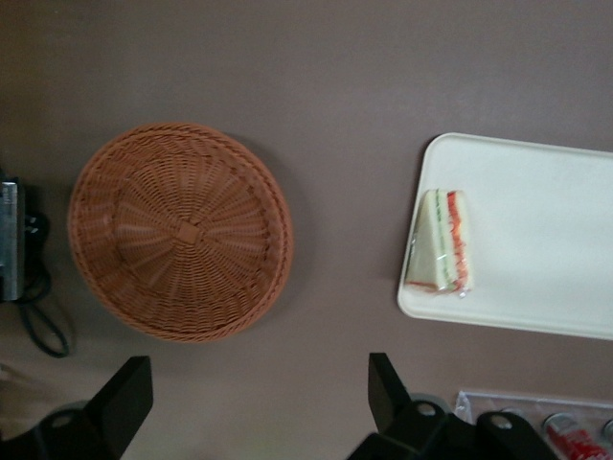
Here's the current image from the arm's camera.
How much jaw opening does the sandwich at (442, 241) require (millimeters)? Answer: 72
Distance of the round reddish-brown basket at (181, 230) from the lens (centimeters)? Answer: 52.1
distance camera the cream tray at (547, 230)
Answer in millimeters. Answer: 524
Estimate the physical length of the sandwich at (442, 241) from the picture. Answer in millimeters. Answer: 140
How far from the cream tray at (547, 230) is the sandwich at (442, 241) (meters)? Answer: 0.162
